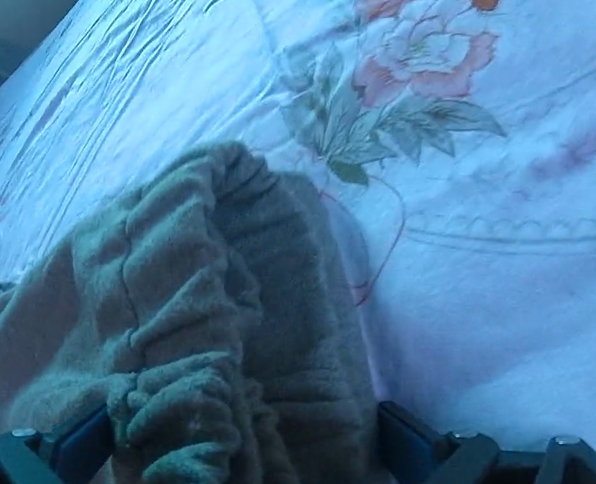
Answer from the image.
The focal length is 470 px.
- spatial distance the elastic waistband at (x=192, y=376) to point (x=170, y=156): 208 millimeters
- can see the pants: yes
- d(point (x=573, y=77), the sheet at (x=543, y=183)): 45 millimeters
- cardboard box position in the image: not visible
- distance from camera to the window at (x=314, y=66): no window visible
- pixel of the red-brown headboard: not in frame
